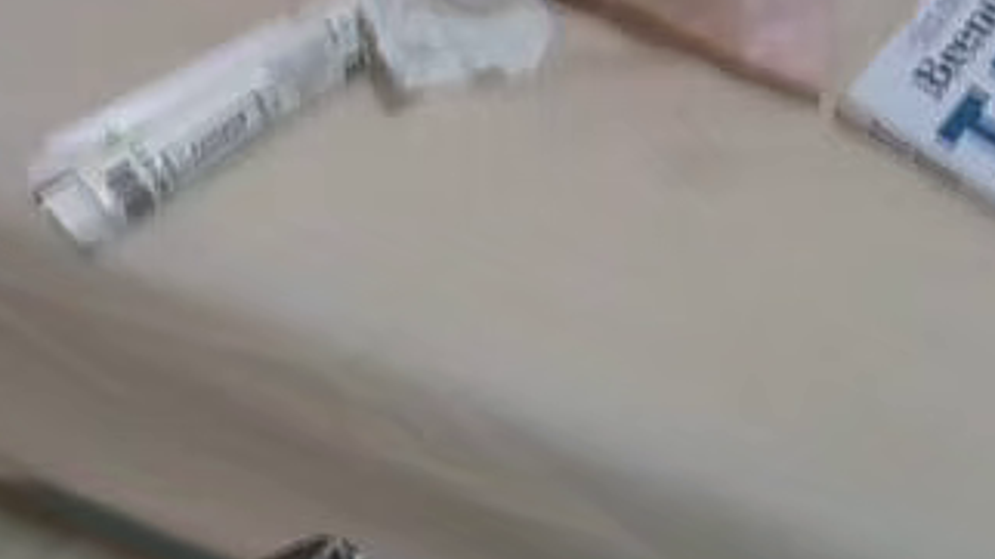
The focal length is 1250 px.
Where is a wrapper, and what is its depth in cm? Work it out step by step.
Location: (279, 69)
Edge pixels: (41, 212), (363, 28)
Size in pixels = √((363 - 41)² + (212 - 28)²) = 371 px
Real size ≈ 12.6 cm
Distance = focal length · real size / size in pixels = 1250 · 12.6 / 371 = 42.5 cm
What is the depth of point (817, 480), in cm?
39.5
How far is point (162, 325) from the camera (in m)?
0.420
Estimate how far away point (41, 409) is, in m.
0.491
